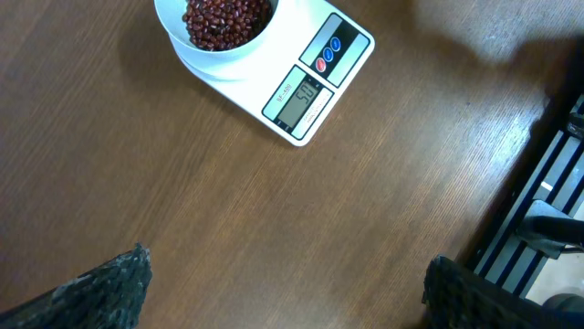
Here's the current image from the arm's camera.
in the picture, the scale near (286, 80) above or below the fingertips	above
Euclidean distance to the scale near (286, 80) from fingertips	26.9 cm
